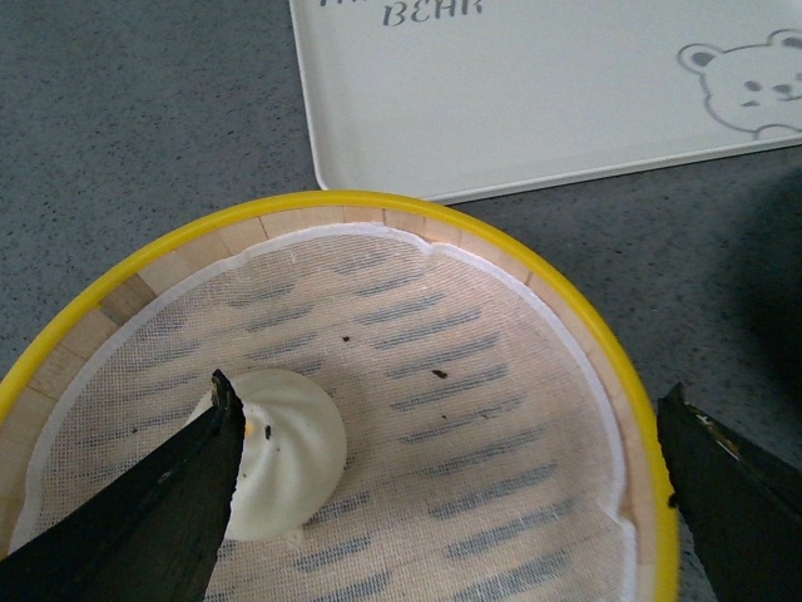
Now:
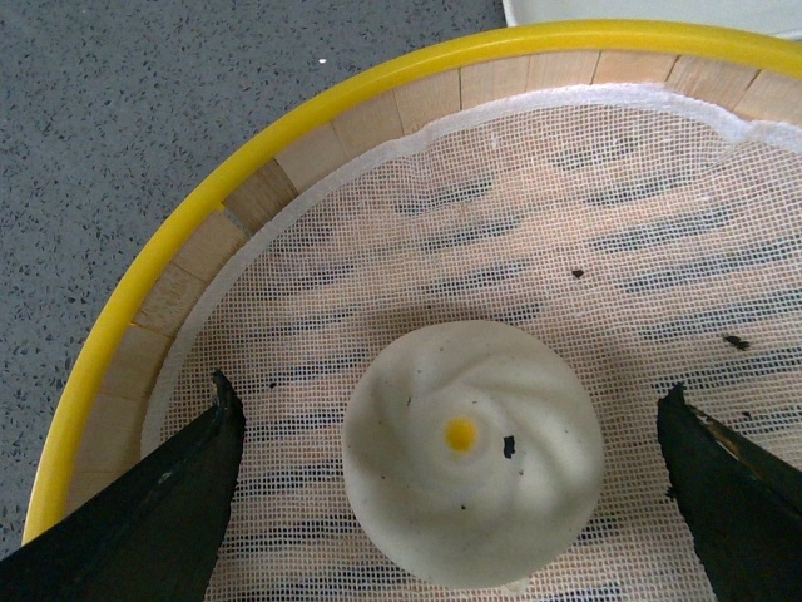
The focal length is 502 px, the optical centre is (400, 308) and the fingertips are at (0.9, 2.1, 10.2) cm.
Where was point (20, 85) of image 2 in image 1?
out of view
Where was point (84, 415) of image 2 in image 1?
out of view
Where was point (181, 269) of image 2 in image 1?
[66, 348]
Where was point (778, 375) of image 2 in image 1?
[463, 392]
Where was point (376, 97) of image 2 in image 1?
[206, 234]
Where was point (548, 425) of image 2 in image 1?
[297, 421]
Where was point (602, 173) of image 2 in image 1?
[362, 275]
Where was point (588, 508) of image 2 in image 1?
[329, 474]
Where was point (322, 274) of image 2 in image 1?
[175, 350]
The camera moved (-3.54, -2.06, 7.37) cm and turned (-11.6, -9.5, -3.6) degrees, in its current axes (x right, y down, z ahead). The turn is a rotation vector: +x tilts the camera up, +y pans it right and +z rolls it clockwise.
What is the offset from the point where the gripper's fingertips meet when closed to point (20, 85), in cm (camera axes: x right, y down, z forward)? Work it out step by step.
Same point in image 1: out of view, so can't triangulate
Estimated depth: about 23.6 cm
Right of the camera: about -18.1 cm
Down from the camera: about -10.6 cm
From the fingertips = (right, down, depth) - fingertips = (-18.1, -10.6, 23.6) - (0.9, 2.1, 10.2) = (-19.0, -12.7, 13.4) cm
Is that point where the fingertips would close? no
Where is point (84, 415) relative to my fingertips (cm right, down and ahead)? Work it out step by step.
Same point in image 1: out of view, so can't triangulate
Estimated depth: about 10.7 cm
Right of the camera = (x - centre x) * depth / focal length = (84 - 400) * 10.7 / 502 = -6.7 cm
Down from the camera = (y - centre y) * depth / focal length = (415 - 308) * 10.7 / 502 = 2.3 cm
From the fingertips = (right, down, depth) - fingertips = (-6.7, 2.3, 10.7) - (0.9, 2.1, 10.2) = (-7.6, 0.2, 0.5) cm
Is that point where the fingertips would close? no
